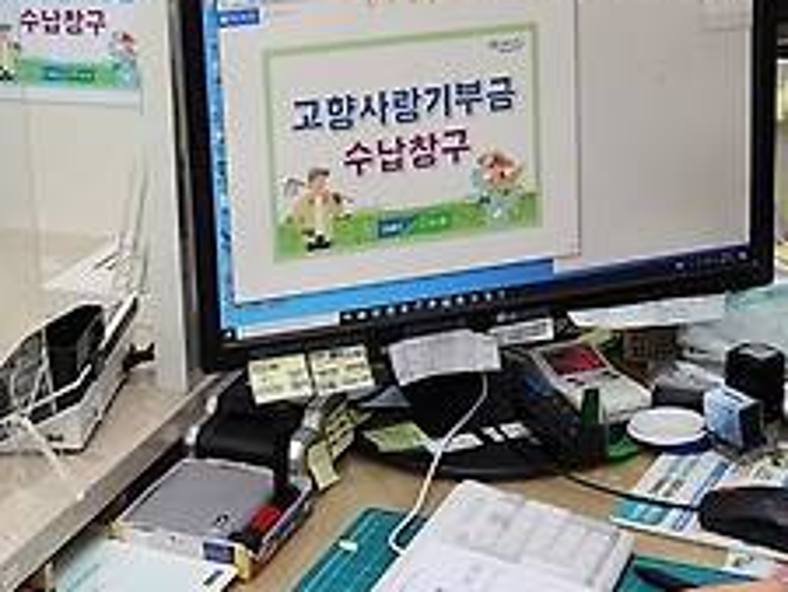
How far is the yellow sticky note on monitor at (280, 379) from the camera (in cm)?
159.7
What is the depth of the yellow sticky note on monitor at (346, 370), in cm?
161.3
